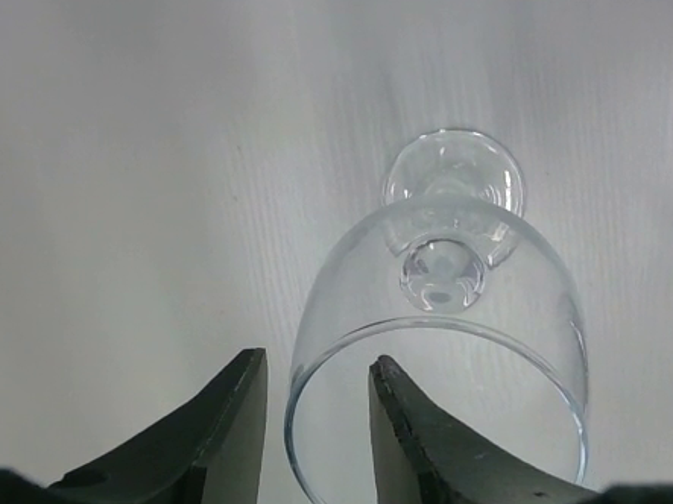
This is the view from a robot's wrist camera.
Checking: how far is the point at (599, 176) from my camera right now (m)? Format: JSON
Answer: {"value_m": 0.280}
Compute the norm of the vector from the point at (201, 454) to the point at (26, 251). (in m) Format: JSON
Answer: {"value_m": 0.331}
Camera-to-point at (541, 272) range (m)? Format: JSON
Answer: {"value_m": 0.301}
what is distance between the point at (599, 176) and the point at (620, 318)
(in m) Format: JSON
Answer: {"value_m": 0.074}
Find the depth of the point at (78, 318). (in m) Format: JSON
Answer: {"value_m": 0.373}
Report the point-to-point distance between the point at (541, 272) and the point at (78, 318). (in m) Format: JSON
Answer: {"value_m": 0.280}
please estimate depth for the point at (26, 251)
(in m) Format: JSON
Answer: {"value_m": 0.362}
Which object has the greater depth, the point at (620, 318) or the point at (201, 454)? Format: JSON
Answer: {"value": "point at (620, 318)"}
